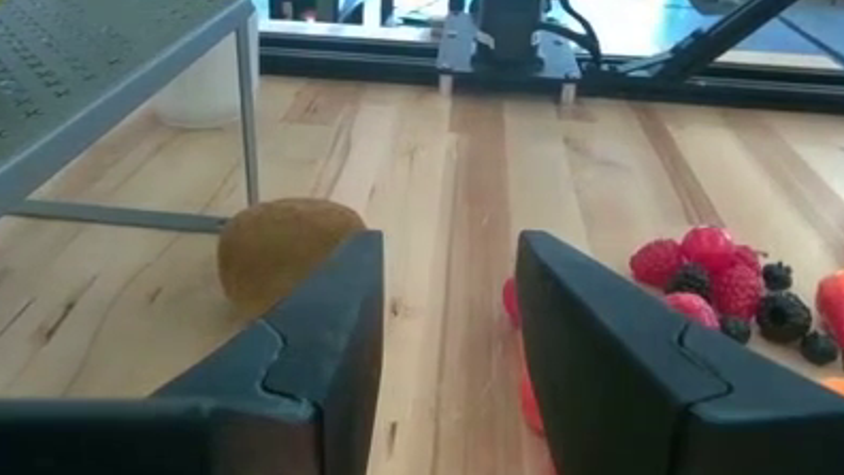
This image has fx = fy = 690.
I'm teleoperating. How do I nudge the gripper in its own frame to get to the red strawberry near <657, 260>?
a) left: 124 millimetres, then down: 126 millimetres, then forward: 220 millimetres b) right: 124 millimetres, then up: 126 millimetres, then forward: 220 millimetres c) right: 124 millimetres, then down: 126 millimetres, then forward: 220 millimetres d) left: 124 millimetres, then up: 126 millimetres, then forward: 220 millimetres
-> c
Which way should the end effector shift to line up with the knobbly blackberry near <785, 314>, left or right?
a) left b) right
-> b
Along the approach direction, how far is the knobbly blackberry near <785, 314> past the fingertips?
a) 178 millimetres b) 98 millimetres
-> a
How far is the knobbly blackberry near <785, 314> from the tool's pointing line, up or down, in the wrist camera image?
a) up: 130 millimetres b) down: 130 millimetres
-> b
